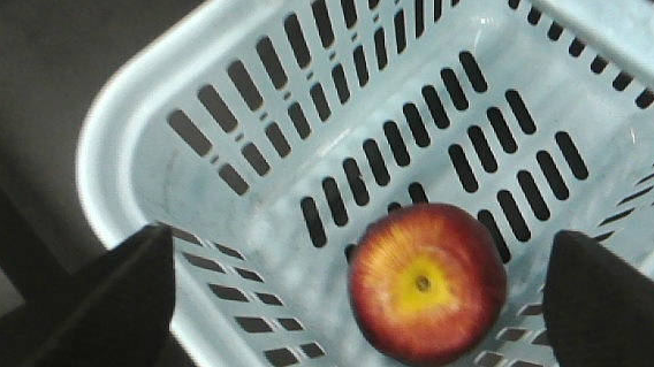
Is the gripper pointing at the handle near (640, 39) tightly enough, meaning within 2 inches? Nope.
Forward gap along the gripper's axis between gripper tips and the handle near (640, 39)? About 3.2 centimetres.
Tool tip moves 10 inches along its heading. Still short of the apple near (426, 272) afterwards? Nope.
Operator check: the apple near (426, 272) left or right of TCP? Right.
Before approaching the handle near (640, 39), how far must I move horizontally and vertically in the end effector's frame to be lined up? Right by 6.4 centimetres, then up by 4.2 centimetres.
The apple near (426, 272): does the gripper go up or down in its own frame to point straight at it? Down.
